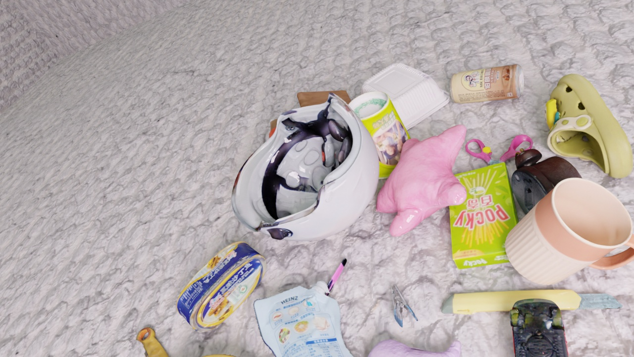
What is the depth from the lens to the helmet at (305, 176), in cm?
73.3
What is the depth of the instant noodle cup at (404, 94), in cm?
91.6
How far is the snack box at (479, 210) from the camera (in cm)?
62.5
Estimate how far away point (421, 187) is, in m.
0.647
